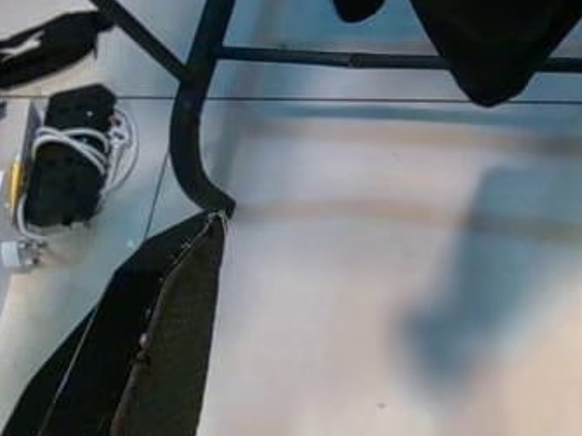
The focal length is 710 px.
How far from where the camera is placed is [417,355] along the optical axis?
71.3 centimetres

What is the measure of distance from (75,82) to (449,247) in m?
0.589

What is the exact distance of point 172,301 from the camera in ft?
0.293

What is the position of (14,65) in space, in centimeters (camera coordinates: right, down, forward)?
(-39.5, -22.3, 105.0)

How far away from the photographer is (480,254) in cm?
72.1

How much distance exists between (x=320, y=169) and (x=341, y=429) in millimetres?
279

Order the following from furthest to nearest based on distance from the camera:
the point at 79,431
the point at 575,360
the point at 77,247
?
the point at 77,247, the point at 575,360, the point at 79,431

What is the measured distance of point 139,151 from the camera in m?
0.902

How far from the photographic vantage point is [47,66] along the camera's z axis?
1037 mm

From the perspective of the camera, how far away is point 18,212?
3.038 ft

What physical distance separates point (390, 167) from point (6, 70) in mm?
609

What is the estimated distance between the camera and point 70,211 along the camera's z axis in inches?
35.75

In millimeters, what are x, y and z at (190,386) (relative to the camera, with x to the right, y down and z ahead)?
(-12, 21, 94)

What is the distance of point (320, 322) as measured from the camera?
0.762m

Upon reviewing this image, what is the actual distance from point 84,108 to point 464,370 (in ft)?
1.937

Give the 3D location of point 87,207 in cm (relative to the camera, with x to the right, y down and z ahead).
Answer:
(-24.8, -1.6, 90.9)

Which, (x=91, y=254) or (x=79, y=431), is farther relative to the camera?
(x=91, y=254)

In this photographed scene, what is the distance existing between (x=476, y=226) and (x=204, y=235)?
0.659 metres

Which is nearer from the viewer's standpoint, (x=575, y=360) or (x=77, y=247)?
(x=575, y=360)

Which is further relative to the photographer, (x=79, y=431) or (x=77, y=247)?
(x=77, y=247)

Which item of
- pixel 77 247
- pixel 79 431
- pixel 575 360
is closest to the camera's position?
pixel 79 431

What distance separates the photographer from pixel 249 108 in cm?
85.7
